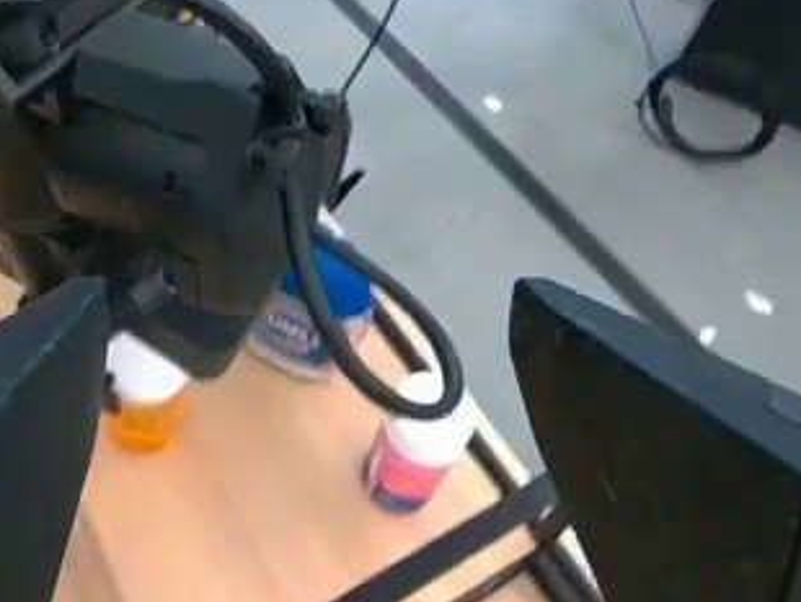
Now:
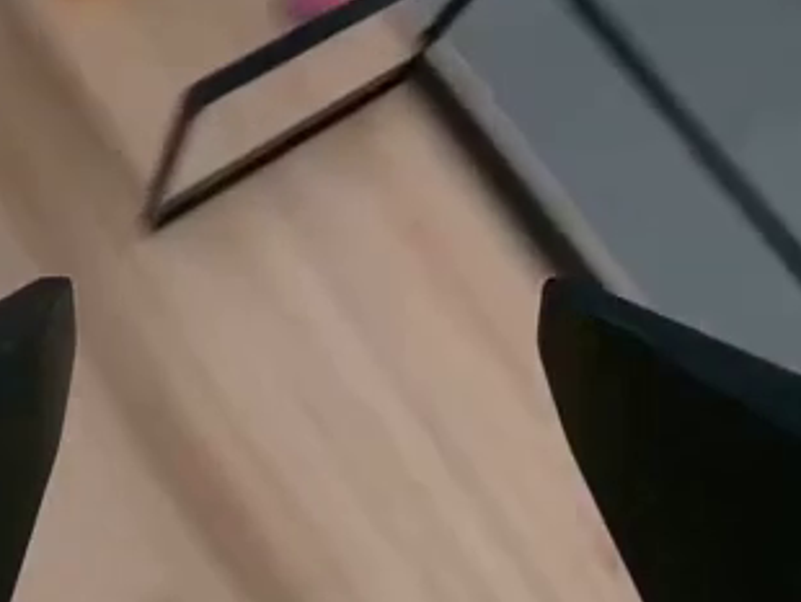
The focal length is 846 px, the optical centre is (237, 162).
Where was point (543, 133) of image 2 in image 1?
hidden
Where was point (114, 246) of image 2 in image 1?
out of view
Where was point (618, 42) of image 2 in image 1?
hidden
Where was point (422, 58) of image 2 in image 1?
[539, 550]
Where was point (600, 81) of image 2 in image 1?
hidden
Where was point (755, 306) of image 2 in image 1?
out of view
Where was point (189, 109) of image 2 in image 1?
out of view
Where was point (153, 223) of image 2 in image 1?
out of view
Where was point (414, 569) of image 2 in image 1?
out of view
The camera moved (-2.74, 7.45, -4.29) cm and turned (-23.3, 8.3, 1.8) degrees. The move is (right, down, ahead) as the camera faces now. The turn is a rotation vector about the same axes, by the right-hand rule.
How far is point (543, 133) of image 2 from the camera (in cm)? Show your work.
Match in image 1: hidden, so can't triangulate
Estimated depth ≈ 163.3 cm
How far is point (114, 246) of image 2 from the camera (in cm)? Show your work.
Match in image 1: out of view, so can't triangulate
Estimated depth ≈ 49.1 cm
